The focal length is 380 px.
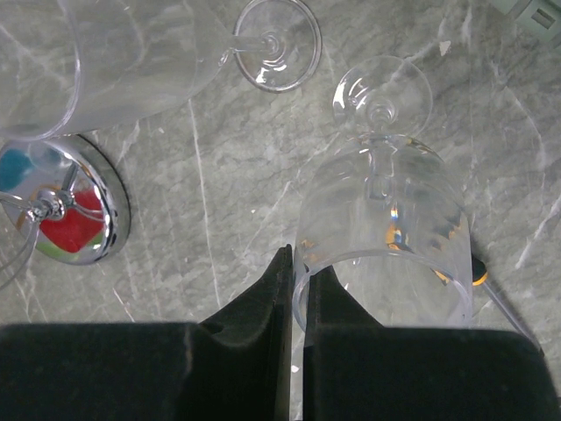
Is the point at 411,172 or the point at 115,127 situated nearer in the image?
the point at 411,172

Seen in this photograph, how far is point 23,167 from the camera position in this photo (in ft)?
1.302

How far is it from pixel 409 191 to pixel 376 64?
17.1cm

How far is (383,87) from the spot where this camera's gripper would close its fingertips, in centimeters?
17.4

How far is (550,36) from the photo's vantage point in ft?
0.448

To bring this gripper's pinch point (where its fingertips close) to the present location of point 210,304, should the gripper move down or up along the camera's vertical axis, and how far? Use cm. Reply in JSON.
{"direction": "down", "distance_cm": 8.1}

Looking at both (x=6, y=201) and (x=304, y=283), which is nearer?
(x=304, y=283)

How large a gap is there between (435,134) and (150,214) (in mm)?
277

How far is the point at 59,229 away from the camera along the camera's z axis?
16.17 inches

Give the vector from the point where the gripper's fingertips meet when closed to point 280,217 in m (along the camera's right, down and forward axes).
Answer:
(-0.009, -0.012, 0.192)

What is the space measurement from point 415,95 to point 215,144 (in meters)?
0.170

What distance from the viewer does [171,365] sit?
32 millimetres

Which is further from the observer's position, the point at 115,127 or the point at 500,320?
the point at 115,127

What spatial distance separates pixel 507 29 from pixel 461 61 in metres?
0.033

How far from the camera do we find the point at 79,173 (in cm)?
37.5

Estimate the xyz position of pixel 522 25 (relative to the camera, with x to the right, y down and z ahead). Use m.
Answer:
(0.095, -0.073, 0.139)

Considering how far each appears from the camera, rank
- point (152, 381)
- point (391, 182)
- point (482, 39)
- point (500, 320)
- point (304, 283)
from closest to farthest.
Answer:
point (152, 381) < point (304, 283) < point (391, 182) < point (482, 39) < point (500, 320)

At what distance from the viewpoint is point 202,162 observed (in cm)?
34.8

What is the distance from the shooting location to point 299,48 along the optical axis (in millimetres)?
281

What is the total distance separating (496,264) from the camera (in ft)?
0.947

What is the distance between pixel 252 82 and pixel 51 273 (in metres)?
0.351

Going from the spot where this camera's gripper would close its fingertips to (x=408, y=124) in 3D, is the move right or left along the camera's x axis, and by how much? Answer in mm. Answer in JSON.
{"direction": "right", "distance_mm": 85}

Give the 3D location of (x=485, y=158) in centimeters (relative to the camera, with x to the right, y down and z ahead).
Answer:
(15.0, -3.8, 26.3)

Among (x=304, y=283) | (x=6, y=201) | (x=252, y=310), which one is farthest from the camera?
(x=6, y=201)

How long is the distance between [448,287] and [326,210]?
0.048 meters

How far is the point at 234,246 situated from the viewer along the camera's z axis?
37.1 cm

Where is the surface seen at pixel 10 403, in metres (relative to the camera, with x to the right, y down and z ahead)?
(-0.021, 0.015, 0.032)
